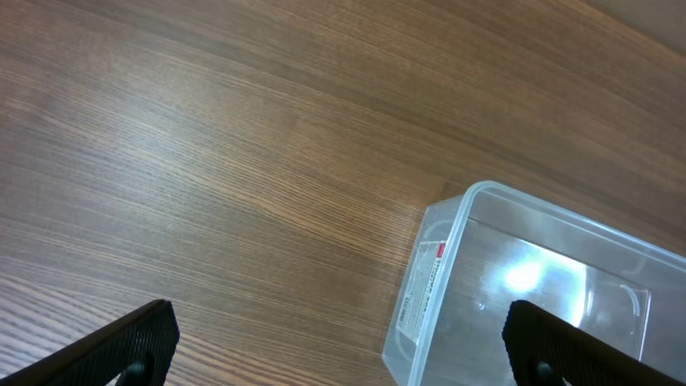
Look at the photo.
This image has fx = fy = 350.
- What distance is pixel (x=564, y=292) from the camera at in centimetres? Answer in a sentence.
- The distance between the lens and pixel (x=564, y=292) is 37.5 centimeters.
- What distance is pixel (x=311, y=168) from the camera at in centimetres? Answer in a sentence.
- The distance between the lens and pixel (x=311, y=168) is 33.7 centimeters.
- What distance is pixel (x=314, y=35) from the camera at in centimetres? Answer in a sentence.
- The distance between the lens and pixel (x=314, y=35) is 35.2 centimeters.
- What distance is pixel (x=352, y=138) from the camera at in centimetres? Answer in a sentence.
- The distance between the lens and pixel (x=352, y=138) is 34.8 centimeters.
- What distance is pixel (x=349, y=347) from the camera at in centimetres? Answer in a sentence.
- The distance between the lens and pixel (x=349, y=347) is 32.6 centimeters.
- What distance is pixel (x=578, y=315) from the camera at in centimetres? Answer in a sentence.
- The distance between the lens and pixel (x=578, y=315) is 37.5 centimeters.
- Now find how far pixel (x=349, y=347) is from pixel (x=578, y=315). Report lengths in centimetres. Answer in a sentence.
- Taking depth into account, pixel (x=578, y=315) and pixel (x=349, y=347) are 25.5 centimeters apart.
